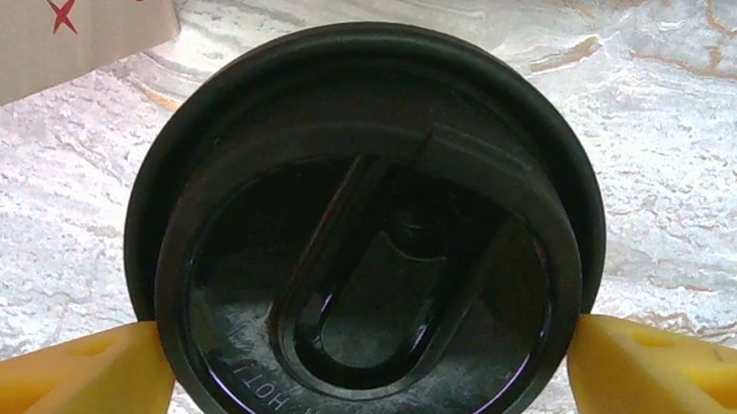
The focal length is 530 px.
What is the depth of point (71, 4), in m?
0.11
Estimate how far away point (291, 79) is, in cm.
8.4
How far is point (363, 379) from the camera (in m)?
0.09
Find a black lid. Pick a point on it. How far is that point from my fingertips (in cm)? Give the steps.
Where the fingertips would meet: at (372, 345), depth ≈ 9.3 cm
Black lid: at (366, 223), depth ≈ 7.7 cm
Ahead = object depth − fingertip depth = 7.7 − 9.3 = -1.6 cm
Right of the fingertips ≈ -0.1 cm
Down from the fingertips ≈ -2.4 cm
Straight-line distance = √(ahead² + right² + down²) = √((-1.6)² + (-0.1)² + (-2.4)²) = 2.9 cm
